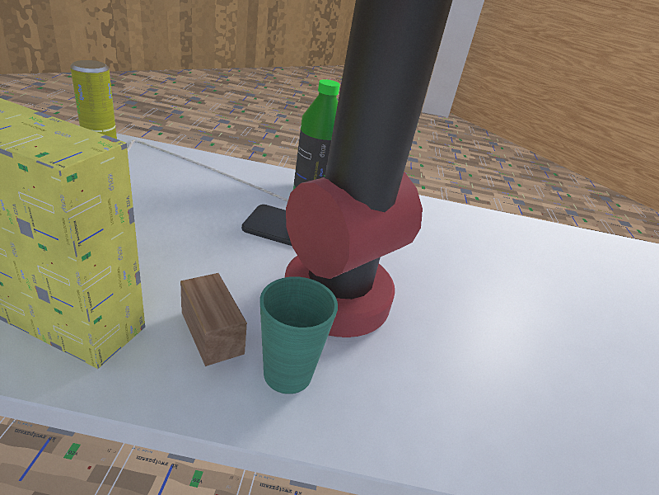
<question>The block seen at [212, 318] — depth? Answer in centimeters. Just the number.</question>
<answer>43.1</answer>
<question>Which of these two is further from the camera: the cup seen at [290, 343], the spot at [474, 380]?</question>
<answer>spot at [474, 380]</answer>
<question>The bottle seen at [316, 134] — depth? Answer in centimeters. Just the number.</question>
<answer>66.8</answer>
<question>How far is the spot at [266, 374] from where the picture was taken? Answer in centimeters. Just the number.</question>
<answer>42.9</answer>
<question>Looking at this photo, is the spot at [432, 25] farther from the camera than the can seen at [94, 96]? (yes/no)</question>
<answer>no</answer>
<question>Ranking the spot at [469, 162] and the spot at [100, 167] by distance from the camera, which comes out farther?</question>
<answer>spot at [469, 162]</answer>
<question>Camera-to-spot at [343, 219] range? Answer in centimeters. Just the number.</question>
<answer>41.7</answer>
